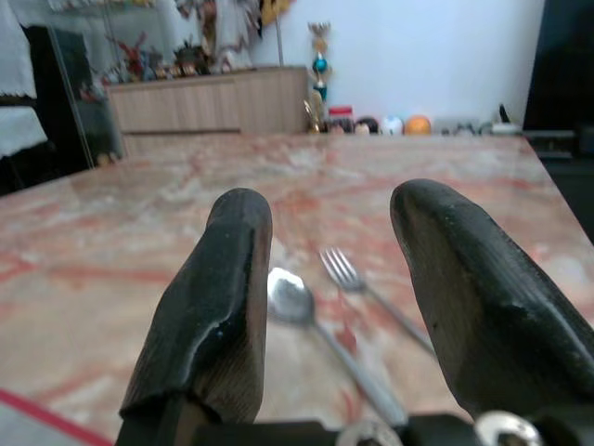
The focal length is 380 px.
<question>Camera-to-spoon at (294, 298) range? A rough figure will do.</question>
<answer>Looks like 12 inches.</answer>
<question>camera to pixel (290, 238) distance pls
A rough figure will do.</question>
<answer>That's 17 inches.</answer>
<question>How far away from the viewer does pixel (19, 373) sit? A rough figure will do.</question>
<answer>10 inches, roughly.</answer>
<question>Depth of pixel (7, 312) from the viewer? A rough figure will do.</question>
<answer>Its depth is about 13 inches.</answer>
<question>What is the Euclidean distance between the spoon at (294, 298) and pixel (213, 141)? A rough figure will do.</question>
<answer>Close to 31 inches.</answer>
<question>Looking at this photo, would you say pixel (26, 267) is nearer to the camera than pixel (448, 193)? (Y/N)</question>
<answer>N</answer>
<question>Estimate the distance between the camera and pixel (167, 226). A rough figure will do.</question>
<answer>Around 19 inches.</answer>
